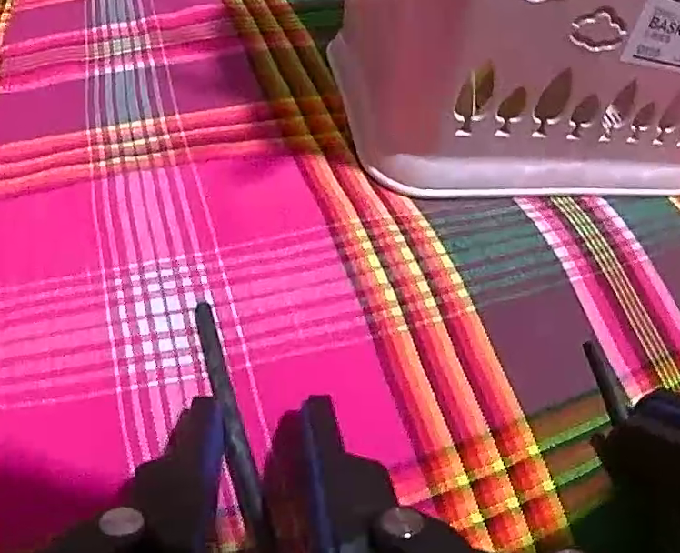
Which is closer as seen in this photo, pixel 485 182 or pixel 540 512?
pixel 540 512

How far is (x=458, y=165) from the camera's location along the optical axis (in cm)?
17.2

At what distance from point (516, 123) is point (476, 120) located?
0.046 feet

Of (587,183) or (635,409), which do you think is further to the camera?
(587,183)

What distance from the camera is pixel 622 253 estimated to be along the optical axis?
17.3cm

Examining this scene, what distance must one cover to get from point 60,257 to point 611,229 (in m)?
0.18

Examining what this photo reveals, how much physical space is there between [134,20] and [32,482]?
19.9 centimetres

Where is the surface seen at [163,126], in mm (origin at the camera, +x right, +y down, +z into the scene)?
(-59, -51, 179)

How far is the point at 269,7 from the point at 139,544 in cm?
23.1

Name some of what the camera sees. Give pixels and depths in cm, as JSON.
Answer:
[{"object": "dark chopstick", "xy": [221, 383], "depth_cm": 13.0}]

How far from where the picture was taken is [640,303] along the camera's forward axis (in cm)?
16.2

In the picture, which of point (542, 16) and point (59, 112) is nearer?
point (542, 16)

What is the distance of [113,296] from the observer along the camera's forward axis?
13.9 cm

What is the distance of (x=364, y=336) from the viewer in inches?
5.63

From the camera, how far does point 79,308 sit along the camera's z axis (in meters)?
0.14

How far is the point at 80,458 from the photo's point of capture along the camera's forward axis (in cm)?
11.3

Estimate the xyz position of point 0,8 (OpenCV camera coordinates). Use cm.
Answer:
(-16.7, -13.8, 22.1)

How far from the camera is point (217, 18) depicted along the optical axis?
0.23 meters
